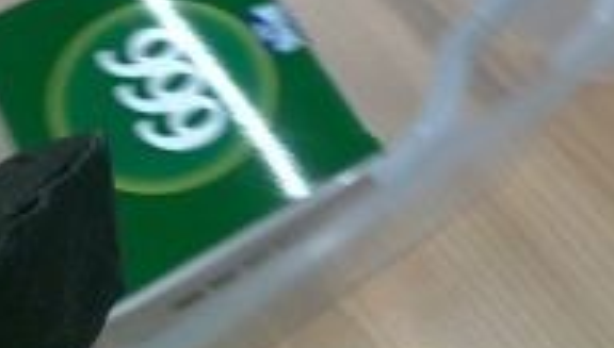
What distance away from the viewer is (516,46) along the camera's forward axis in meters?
0.28

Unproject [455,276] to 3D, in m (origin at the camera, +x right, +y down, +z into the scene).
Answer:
(0.052, 0.035, 0.242)

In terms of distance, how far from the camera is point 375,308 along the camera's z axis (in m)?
0.24

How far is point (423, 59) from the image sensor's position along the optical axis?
10.89 inches

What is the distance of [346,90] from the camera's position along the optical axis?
0.885 ft

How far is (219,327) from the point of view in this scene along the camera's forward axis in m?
0.23

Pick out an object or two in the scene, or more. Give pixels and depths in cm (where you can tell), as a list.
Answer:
- box wall [535, 49]: 27.9 cm
- green pack [167, 103]

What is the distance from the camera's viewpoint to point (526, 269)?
243 millimetres

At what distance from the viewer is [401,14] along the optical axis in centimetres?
28.5

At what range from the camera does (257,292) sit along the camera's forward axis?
0.24 m

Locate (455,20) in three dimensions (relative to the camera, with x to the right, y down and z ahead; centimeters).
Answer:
(6.3, -6.5, 28.5)

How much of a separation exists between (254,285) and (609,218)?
0.430ft
